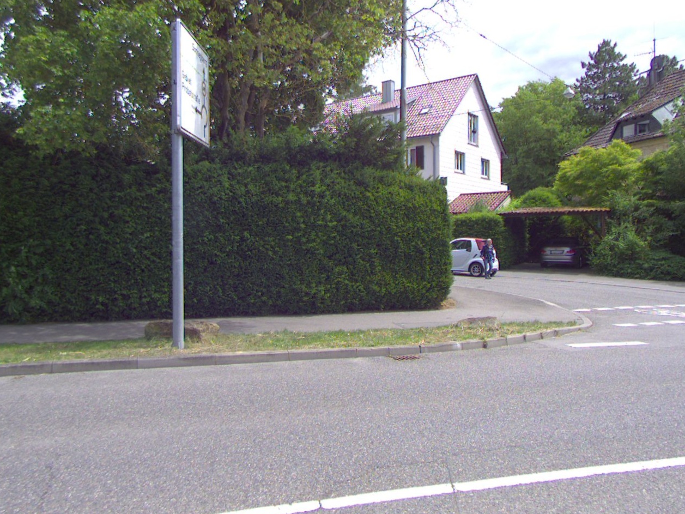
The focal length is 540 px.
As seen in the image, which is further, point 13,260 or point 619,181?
point 619,181

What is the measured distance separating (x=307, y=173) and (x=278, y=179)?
0.68 metres

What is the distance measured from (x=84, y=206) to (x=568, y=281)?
15871 mm

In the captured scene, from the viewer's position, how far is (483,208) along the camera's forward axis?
2578 centimetres

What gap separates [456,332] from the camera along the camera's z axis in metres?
8.80

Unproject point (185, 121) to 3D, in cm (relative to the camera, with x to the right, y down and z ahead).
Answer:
(-230, -191, 761)

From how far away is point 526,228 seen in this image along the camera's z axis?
1196 inches

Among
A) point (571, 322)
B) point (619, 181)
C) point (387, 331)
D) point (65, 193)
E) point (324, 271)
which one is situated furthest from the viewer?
point (619, 181)

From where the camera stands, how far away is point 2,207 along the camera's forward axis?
9.65 meters

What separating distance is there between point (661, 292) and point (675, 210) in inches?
333

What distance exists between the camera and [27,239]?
9.69 m

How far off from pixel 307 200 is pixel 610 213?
1781cm

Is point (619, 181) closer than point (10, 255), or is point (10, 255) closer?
point (10, 255)

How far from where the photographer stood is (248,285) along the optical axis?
37.2ft

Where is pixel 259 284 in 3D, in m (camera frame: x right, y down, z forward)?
(-1.81, 0.56, 11.44)

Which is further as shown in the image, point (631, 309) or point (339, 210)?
point (631, 309)

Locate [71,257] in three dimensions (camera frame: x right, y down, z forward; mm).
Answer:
(-5334, 19, 10140)

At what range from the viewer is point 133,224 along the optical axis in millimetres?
10490

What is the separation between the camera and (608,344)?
8.82 metres

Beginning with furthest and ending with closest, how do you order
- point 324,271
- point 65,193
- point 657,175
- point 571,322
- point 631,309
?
point 657,175 → point 631,309 → point 324,271 → point 571,322 → point 65,193

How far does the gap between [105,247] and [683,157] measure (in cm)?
2267

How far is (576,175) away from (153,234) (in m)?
25.2

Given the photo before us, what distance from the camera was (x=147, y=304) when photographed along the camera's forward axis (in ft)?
35.4
